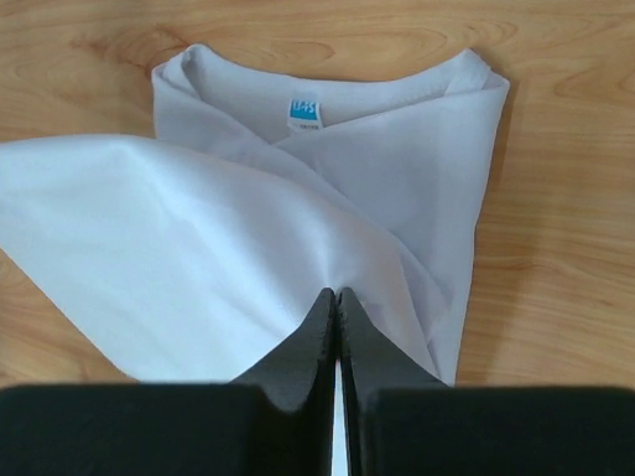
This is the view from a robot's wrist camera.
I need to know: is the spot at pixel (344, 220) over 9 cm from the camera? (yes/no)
Yes

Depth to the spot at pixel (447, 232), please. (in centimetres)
21.9 cm.

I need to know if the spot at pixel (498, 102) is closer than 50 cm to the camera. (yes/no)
Yes

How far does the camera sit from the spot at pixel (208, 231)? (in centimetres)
Looks like 17.5 cm.

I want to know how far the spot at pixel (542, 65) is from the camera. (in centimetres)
About 20.3 cm.

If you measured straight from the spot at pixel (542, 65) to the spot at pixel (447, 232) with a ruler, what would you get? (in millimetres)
Straight line: 84 mm.

